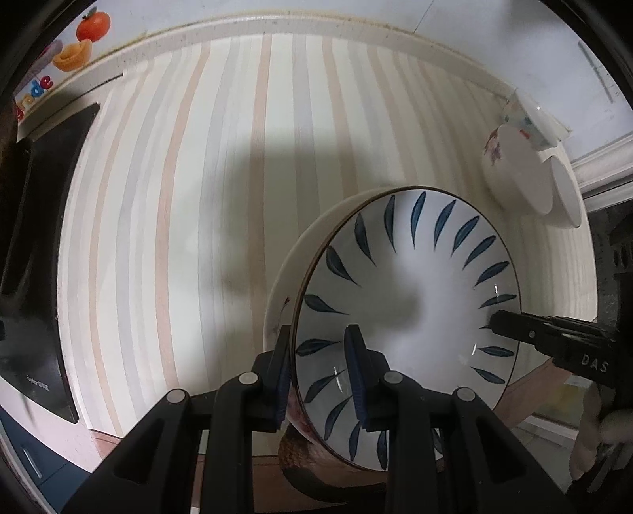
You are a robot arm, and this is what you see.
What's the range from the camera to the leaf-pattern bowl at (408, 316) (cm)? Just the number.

17.0

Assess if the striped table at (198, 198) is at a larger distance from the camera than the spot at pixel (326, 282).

yes

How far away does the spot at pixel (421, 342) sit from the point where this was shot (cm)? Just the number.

16.9

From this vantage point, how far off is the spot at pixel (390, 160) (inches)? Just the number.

8.8

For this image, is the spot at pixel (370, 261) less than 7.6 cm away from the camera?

no

